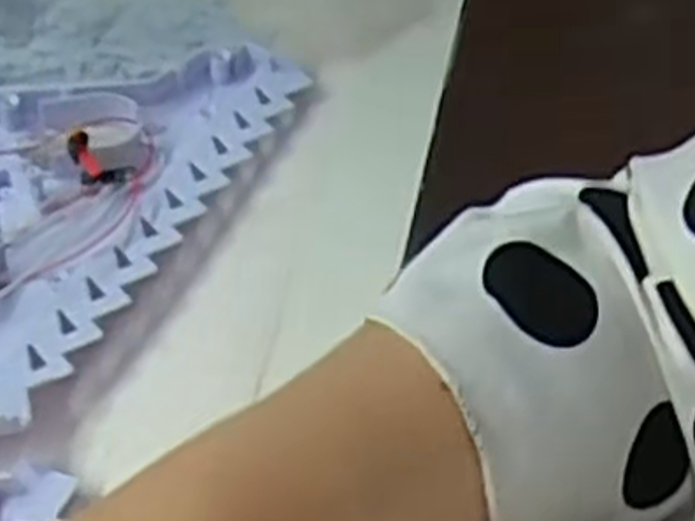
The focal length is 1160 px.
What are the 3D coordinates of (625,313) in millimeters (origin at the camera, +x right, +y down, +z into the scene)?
(74, 14, 314)

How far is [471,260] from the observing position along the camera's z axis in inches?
12.11

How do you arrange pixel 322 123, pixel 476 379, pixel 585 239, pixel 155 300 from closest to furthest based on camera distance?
1. pixel 476 379
2. pixel 585 239
3. pixel 155 300
4. pixel 322 123

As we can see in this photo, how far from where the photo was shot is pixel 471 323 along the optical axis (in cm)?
29.2

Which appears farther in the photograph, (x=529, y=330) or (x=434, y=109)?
(x=434, y=109)

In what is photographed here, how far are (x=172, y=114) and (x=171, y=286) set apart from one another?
6.9 centimetres

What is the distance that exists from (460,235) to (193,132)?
12.1 cm

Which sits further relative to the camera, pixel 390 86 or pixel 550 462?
pixel 390 86

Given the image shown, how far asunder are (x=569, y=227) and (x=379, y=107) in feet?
0.435

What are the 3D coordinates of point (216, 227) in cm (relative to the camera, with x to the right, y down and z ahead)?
(-4.4, -1.1, 39.3)

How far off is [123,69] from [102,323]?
0.121 meters

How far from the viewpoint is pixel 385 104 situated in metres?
0.432

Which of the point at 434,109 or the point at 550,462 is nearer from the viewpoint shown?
the point at 550,462

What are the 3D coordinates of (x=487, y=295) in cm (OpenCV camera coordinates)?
(3.5, 0.9, 29.6)

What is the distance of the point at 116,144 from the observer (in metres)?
0.385

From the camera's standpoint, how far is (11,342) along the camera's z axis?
0.339m

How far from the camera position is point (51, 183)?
380 mm

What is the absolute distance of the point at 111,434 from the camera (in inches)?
13.14

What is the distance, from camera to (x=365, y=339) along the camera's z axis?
289 millimetres

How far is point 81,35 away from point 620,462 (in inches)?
9.83

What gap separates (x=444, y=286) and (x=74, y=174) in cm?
14.6

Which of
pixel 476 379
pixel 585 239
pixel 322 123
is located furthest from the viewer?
pixel 322 123

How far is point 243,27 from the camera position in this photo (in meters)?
0.441
